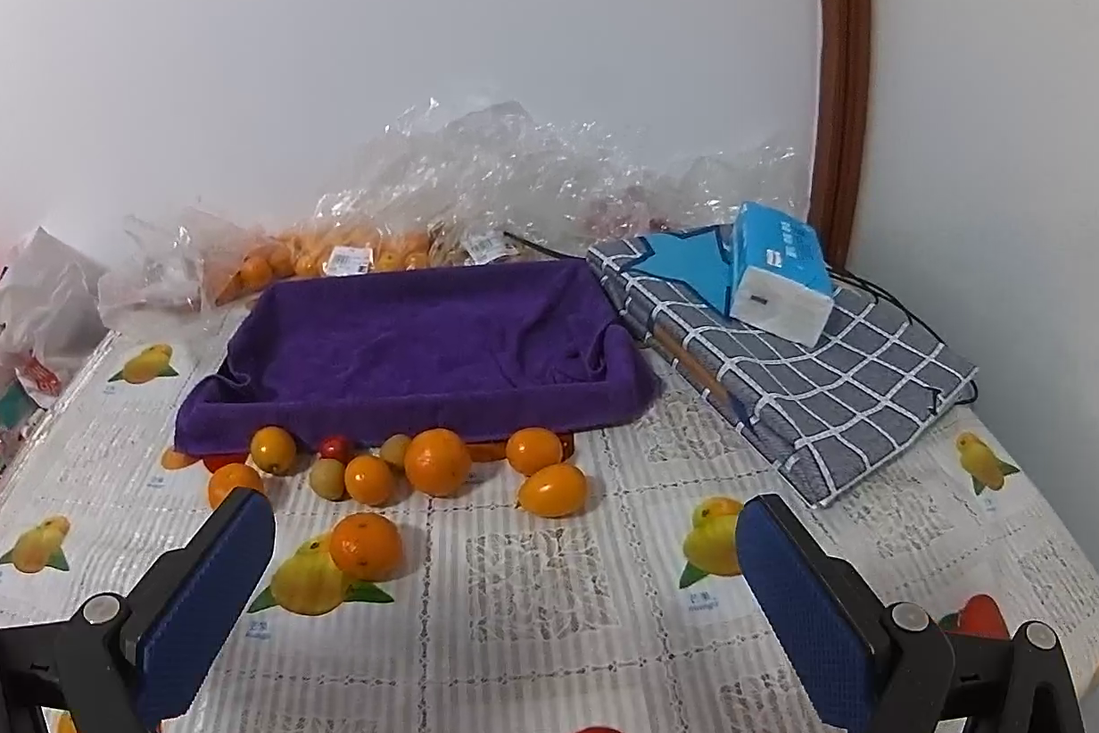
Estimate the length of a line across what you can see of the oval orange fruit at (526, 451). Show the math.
Physical size ≈ 3.5 cm
Endpoints: (508, 460), (557, 438)
Size in the image = sqrt((557 - 508)^2 + (460 - 438)^2) = 54 px
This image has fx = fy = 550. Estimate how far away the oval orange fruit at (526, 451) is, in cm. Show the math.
Distance = focal length * physical size / size in the image = 550 * 3.5 / 54 = 35.6 cm
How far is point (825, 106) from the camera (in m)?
0.615
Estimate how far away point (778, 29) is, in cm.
57.7
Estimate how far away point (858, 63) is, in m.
0.546
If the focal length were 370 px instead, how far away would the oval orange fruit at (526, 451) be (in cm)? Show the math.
Distance = focal length * physical size / size in the image = 370 * 3.5 / 54 = 24.0 cm
